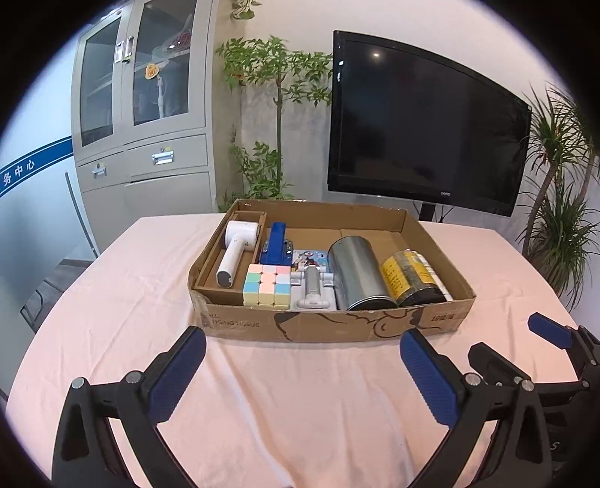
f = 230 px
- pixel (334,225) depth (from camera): 0.59m.
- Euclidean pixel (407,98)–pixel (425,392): 1.01m.
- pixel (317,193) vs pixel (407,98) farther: Pixel (317,193).
